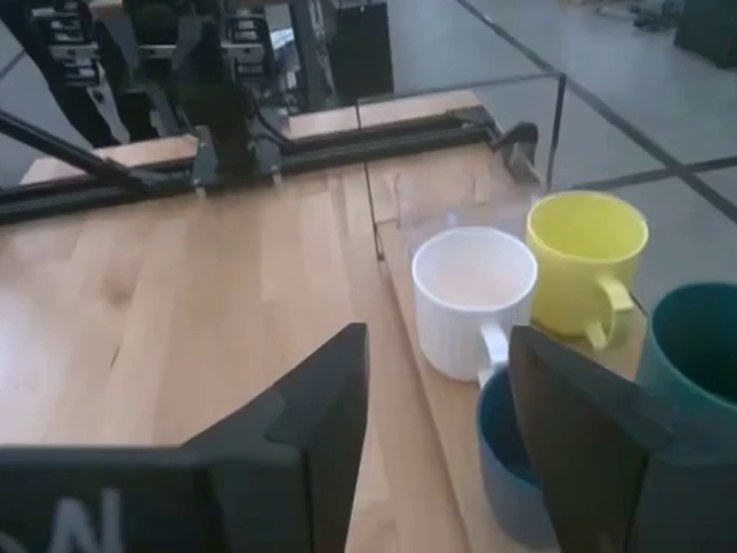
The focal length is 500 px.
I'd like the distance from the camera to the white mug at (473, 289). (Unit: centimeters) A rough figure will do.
35 cm.

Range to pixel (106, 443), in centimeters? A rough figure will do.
43 cm.

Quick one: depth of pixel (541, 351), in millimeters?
90 mm.

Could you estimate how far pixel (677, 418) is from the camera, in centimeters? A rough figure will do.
6 cm.

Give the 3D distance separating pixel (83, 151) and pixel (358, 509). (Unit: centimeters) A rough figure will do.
59 cm.

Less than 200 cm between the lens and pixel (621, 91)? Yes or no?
No.

